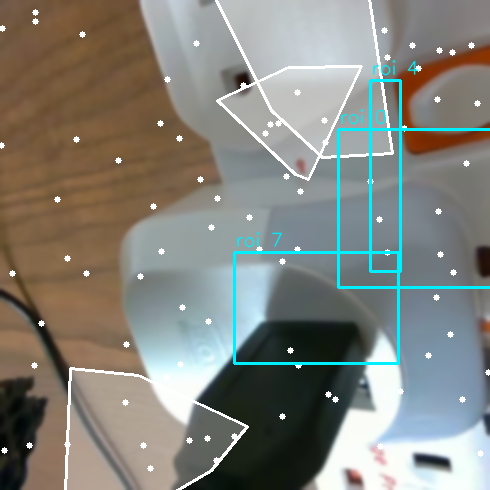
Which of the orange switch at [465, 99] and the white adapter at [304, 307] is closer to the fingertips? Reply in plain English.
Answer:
Nearer: the white adapter
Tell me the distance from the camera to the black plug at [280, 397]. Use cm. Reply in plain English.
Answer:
5.4 centimetres from the camera.
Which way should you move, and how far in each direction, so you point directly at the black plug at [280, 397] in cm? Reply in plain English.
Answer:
Shift it 0.5 centimetres to the right and 3.1 centimetres up.
